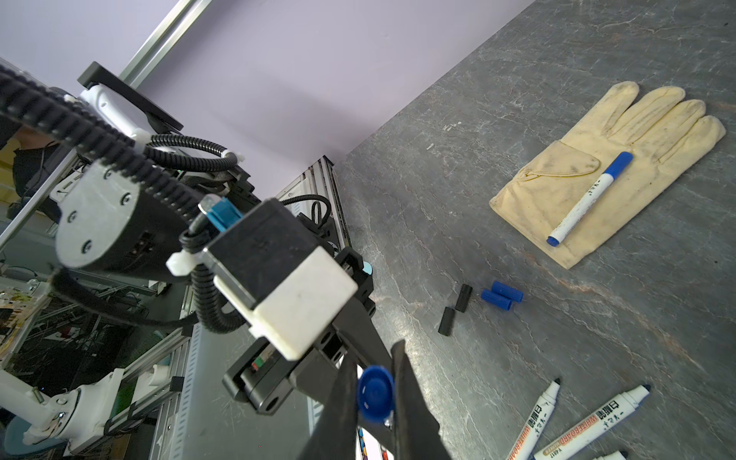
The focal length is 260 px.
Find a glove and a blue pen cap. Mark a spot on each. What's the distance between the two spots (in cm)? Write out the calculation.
Glove: pixel (663, 130), depth ~ 30.7 cm
Blue pen cap: pixel (499, 288), depth ~ 32.8 cm
Difference across the image ~ 26.0 cm
Depth difference = 32.8 - 30.7 = 2.1 cm
Straight-line distance = sqrt(difference across the image**2 + depth difference**2) = sqrt(26.0**2 + 2.1**2) = 26.1 cm
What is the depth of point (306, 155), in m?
0.712
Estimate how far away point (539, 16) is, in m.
0.523
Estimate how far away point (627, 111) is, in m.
0.345
